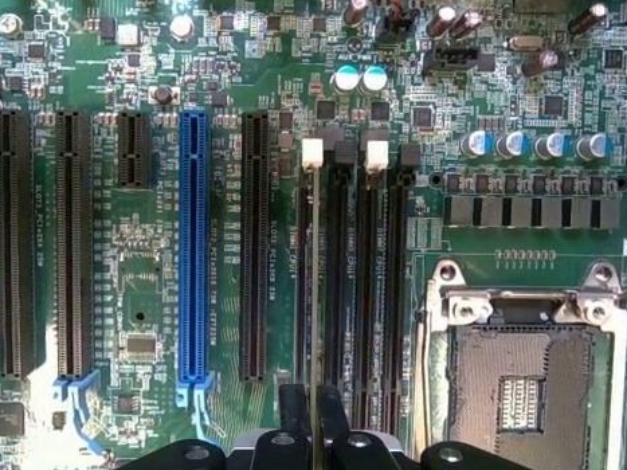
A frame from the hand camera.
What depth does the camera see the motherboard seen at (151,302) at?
18.0cm or so.
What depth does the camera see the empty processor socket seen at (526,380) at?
19.3cm or so.
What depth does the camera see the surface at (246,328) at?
17.7cm or so.
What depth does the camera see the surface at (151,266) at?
18.0cm or so.
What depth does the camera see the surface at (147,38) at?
17.6cm or so.
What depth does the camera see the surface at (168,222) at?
18.0cm or so.
